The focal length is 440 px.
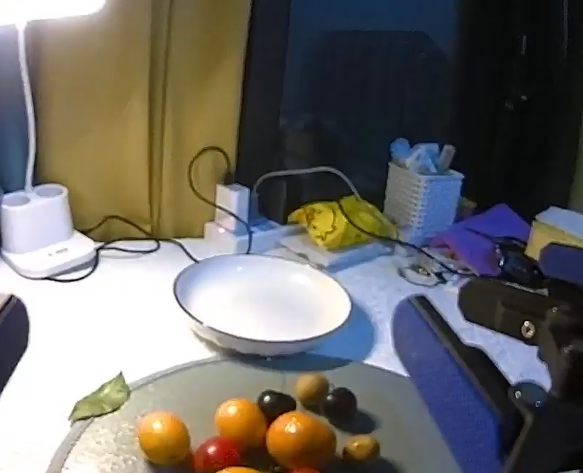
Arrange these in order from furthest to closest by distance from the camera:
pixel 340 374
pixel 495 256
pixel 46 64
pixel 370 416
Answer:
pixel 495 256, pixel 46 64, pixel 340 374, pixel 370 416

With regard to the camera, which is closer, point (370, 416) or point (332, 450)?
point (332, 450)

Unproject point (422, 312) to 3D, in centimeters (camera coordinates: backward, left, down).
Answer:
(-10.2, -3.2, 1.8)

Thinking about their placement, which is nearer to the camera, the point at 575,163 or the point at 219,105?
the point at 219,105

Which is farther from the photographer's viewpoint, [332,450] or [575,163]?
[575,163]

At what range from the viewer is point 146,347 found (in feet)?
1.195

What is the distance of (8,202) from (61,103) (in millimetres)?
135

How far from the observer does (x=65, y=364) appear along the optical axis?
1.023 ft

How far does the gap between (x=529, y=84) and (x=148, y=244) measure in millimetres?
1050

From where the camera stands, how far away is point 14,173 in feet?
1.443

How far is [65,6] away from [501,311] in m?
0.391

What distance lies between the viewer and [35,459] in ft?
0.716

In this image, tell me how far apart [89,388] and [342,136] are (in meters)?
0.647

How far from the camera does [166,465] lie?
24.6 centimetres

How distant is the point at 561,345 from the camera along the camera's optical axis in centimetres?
10.9

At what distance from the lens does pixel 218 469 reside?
0.230 m

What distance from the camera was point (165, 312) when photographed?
42.7cm

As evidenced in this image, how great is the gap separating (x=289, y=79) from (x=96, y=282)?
1.461 feet

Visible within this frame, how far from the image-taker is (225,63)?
0.511 metres

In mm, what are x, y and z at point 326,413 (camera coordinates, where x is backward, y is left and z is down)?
(-305, -30, 130)

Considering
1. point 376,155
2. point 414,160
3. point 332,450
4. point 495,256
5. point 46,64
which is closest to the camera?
point 332,450

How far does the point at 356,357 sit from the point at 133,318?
215mm

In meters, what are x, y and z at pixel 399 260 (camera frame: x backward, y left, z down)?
(-0.630, -0.157, 0.037)
